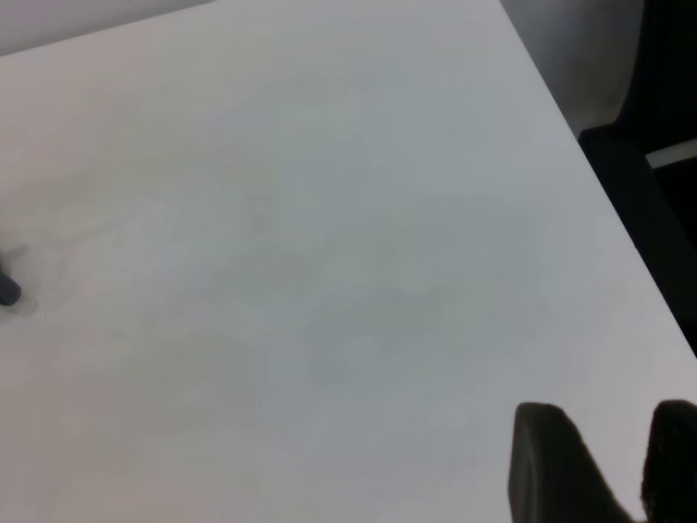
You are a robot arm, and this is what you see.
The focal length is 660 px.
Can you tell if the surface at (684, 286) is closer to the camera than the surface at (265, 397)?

no

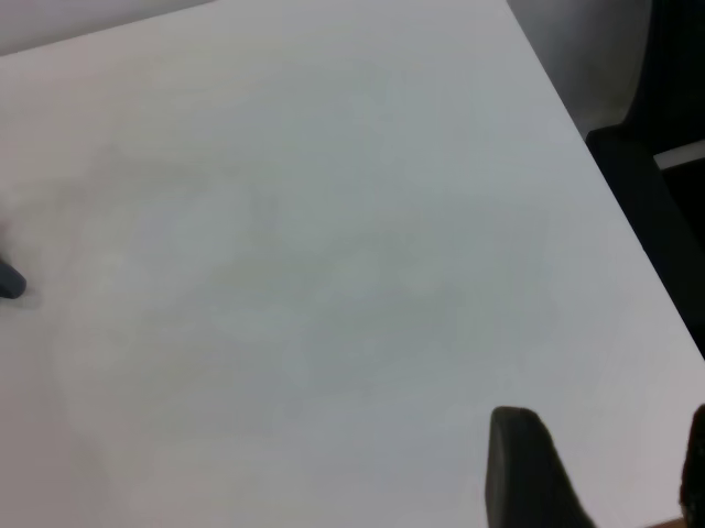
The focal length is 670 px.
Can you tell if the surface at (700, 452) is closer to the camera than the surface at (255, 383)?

yes

